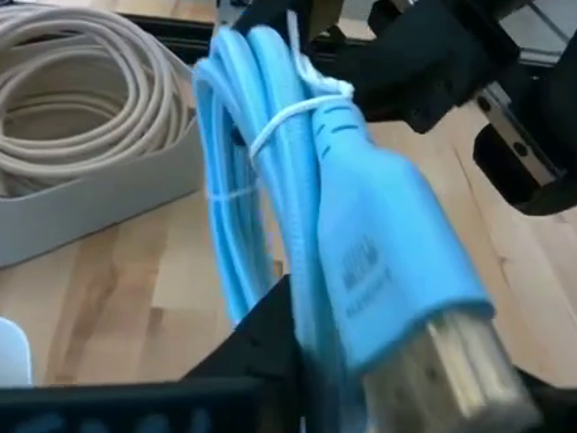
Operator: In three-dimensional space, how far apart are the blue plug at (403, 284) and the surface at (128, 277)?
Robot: ~27.6 centimeters
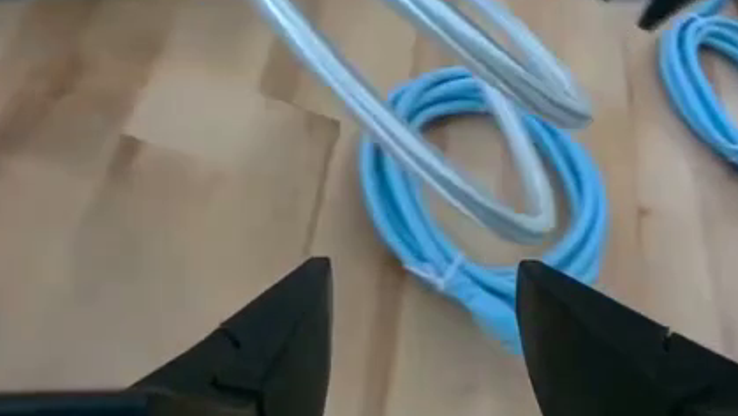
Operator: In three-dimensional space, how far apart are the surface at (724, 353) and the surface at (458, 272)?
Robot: ~16.4 centimeters
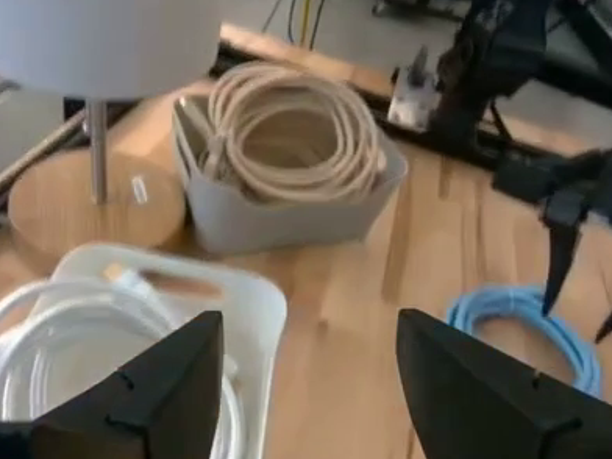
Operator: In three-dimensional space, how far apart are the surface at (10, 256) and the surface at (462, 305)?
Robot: ~37.7 centimeters
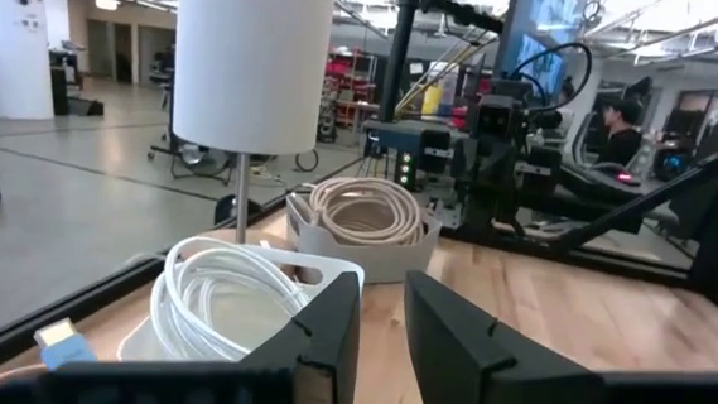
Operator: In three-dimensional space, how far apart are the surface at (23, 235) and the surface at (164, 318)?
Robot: ~250.1 centimeters
